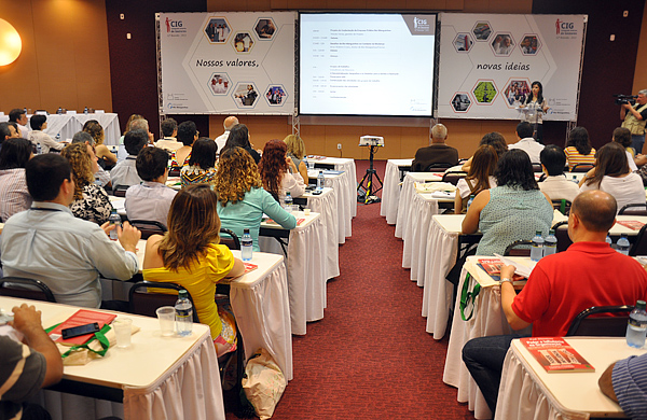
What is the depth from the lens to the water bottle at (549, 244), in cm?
301.6
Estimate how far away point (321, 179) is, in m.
5.566
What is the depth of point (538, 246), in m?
2.928
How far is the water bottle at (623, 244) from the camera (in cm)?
309.6
